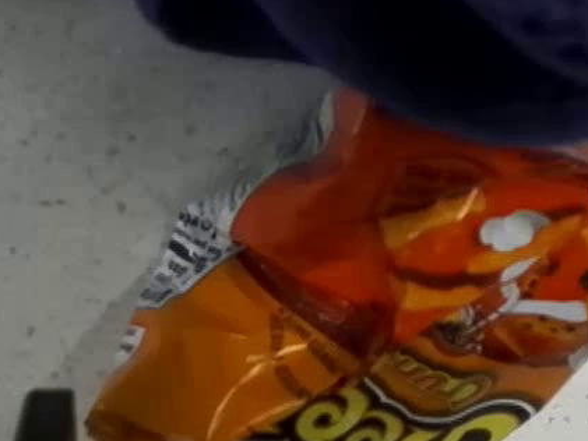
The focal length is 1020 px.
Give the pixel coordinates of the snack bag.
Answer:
(416, 302)

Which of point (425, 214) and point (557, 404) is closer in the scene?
point (425, 214)

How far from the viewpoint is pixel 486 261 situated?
17.8 cm

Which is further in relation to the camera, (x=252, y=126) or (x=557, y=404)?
(x=557, y=404)

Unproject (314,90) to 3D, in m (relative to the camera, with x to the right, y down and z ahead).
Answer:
(0.003, -0.025, 0.201)

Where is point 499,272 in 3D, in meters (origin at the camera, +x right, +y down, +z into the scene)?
(0.034, 0.009, 0.180)

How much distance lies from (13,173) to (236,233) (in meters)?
0.04

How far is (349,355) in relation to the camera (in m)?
0.18

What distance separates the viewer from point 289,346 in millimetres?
181

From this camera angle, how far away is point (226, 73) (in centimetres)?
19.2

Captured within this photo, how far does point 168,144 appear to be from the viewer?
195 millimetres

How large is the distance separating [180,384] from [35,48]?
0.06m

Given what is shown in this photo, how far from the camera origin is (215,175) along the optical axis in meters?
0.20

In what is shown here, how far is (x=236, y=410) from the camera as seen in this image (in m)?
0.18

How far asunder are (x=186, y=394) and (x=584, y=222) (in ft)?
0.24

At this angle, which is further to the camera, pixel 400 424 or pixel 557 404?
pixel 557 404

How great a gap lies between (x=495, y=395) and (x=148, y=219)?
7.4 centimetres

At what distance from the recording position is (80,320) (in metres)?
0.21
